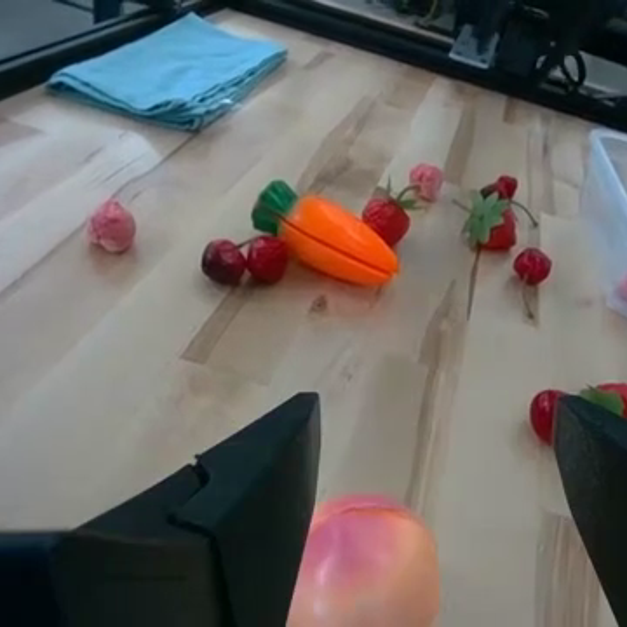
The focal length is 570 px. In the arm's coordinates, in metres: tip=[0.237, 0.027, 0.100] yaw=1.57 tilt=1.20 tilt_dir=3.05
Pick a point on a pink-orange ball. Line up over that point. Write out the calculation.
Pink-orange ball: at (357, 561)
Where the gripper would land: (350, 617)
Offset right in the picture ≈ 0.001 m
Offset up in the picture ≈ 0.016 m
Picture right, in the arm's axes = (cos(yaw), sin(yaw)) = (cos(1.57), sin(1.57)) = (0.001, 1.000)
Picture up, in the arm's axes = (-sin(yaw), cos(yaw)) = (-1.000, 0.001)
Move = offset right × picture right + offset up × picture up = 0.001 × (0.001, 1.000) + 0.016 × (-1.000, 0.001) = (-0.016, 0.001) m
Target = tip + move = (0.237, 0.027) + (-0.016, 0.001) = (0.221, 0.028) m
Length of the move = √((-0.016)² + 0.001²) = 0.016 m
Lined up before the move (within 0.02 m)? 0.016 < 0.02, so yes
